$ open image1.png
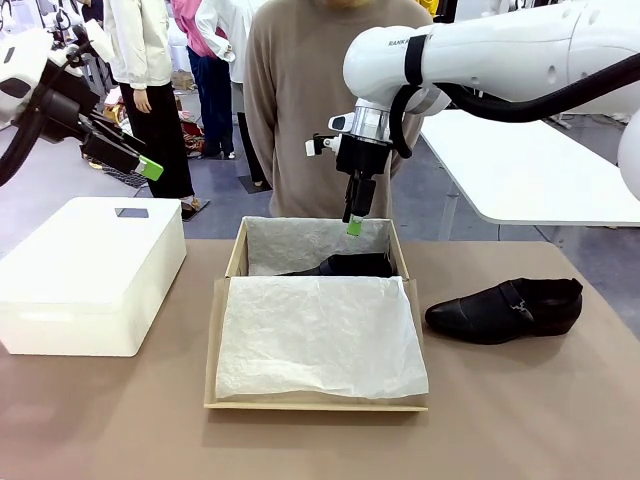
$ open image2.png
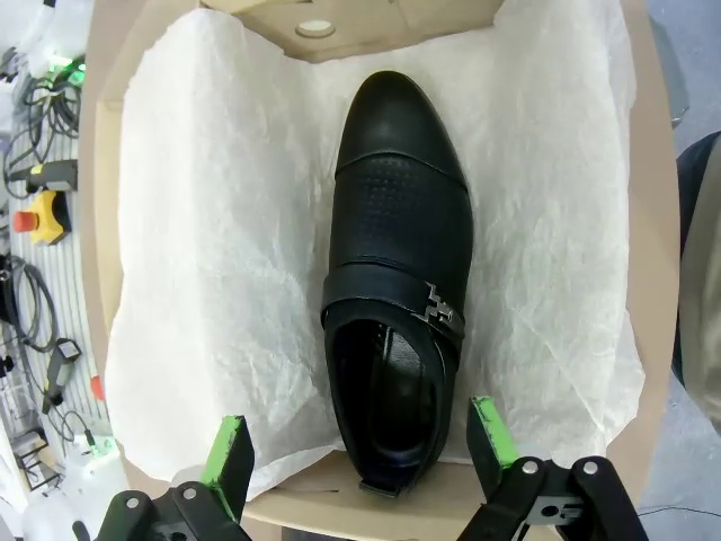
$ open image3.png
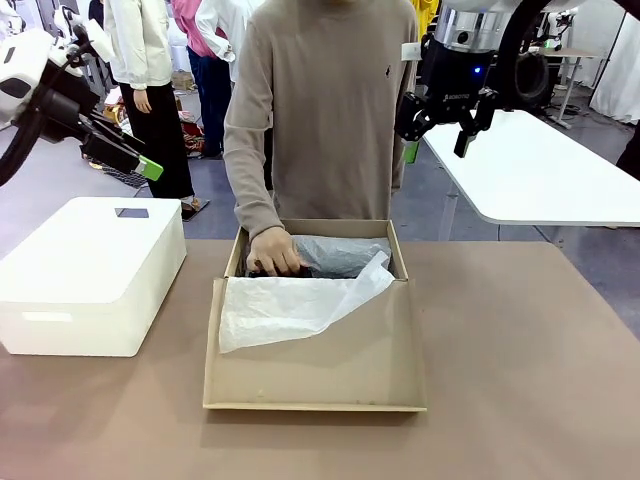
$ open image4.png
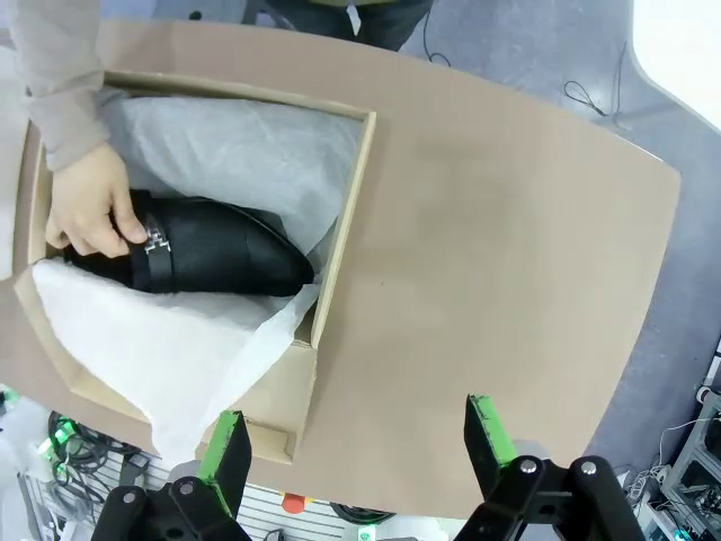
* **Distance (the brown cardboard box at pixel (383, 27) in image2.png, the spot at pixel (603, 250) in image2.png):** 21.0 cm.
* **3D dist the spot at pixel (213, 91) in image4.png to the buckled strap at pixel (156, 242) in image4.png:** 15.1 cm.
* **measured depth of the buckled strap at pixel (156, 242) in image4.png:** 35.4 cm.
